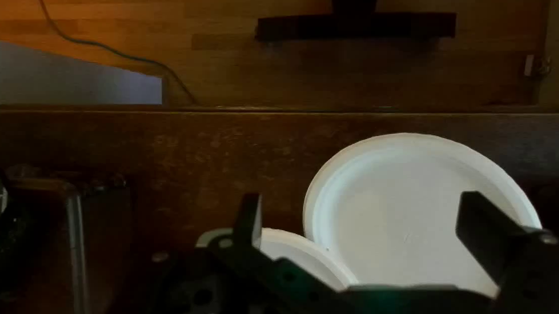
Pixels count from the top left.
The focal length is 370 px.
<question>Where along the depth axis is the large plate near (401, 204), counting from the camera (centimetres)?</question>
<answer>42.6 centimetres.</answer>
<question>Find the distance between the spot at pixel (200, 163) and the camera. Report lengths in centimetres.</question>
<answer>52.1 centimetres.</answer>
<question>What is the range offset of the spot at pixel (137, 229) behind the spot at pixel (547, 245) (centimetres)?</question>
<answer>43.8 centimetres.</answer>
